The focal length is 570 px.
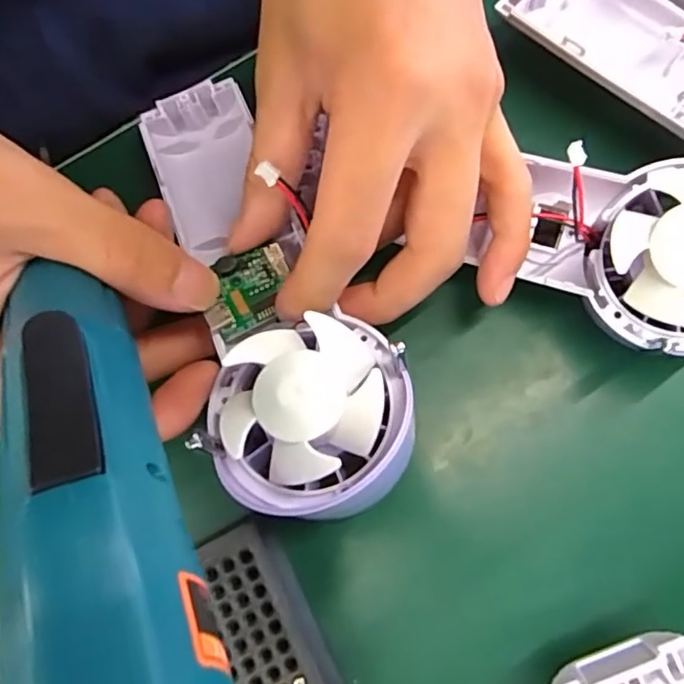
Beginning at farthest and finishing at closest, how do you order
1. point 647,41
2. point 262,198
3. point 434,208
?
point 647,41, point 262,198, point 434,208

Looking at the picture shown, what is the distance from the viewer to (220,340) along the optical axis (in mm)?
194

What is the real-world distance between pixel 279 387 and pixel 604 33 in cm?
19.5

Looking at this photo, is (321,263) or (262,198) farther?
(262,198)

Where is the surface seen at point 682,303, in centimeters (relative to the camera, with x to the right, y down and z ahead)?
(10.1, -1.1, 16.1)

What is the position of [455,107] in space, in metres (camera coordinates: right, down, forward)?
(0.031, -0.064, 0.150)

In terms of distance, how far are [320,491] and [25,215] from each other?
0.112 metres

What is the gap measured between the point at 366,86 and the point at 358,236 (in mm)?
38

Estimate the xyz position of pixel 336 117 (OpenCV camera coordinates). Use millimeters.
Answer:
(-1, -59, 148)

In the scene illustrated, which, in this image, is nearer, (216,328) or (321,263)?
(321,263)

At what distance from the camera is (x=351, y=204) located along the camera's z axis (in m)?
0.148

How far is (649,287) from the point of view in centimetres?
16.8

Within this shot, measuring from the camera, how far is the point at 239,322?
196mm

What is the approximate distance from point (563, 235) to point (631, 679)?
0.136 meters

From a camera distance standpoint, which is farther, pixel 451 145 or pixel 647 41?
pixel 647 41

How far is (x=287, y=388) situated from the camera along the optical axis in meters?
0.164

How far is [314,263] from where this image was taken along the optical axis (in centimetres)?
16.3

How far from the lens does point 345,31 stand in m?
0.143

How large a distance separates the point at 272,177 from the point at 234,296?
4.3cm

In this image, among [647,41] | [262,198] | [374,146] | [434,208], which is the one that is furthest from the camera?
[647,41]

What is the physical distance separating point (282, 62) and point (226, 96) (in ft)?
0.249

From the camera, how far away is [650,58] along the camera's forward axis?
213mm

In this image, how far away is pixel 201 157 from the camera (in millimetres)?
237
